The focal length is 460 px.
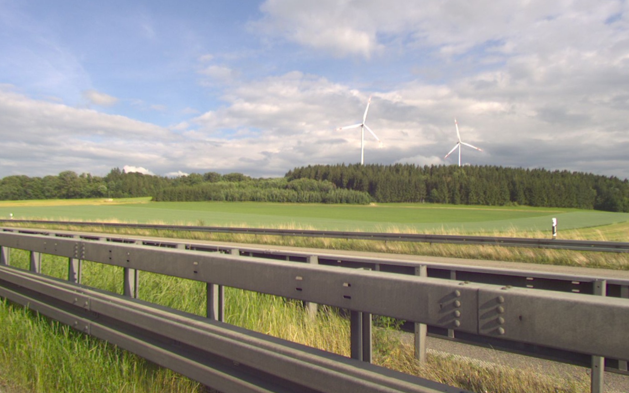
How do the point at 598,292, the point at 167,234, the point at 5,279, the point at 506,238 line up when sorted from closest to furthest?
the point at 5,279 → the point at 598,292 → the point at 506,238 → the point at 167,234

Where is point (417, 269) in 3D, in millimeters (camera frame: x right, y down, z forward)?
(2821, 1938, 12375)

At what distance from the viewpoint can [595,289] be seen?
9081 millimetres

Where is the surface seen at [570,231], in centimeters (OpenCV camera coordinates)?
(844, 112, 1494)

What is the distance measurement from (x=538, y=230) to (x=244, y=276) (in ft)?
33.1

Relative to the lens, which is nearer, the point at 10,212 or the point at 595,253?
the point at 595,253

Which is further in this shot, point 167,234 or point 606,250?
point 167,234

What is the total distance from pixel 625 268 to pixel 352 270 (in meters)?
7.63

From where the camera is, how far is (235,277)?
11381 millimetres

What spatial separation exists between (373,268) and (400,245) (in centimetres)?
536

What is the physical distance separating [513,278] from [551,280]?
0.79 m

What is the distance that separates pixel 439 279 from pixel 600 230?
711 centimetres

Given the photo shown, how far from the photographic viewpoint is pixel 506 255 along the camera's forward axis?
14918 mm

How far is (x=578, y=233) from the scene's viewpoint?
15.0 metres

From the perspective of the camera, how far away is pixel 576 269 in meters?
12.5

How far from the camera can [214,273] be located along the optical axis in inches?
470

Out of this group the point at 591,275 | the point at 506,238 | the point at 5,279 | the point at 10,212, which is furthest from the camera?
the point at 10,212

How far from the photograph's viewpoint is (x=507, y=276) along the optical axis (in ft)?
35.9

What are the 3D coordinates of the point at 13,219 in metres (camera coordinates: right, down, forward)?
(-33.46, 2.49, 50.87)

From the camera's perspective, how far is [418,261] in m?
14.3

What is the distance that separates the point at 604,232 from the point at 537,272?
4.40m

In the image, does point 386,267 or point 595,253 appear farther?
point 595,253

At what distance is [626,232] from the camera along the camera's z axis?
13.1 m
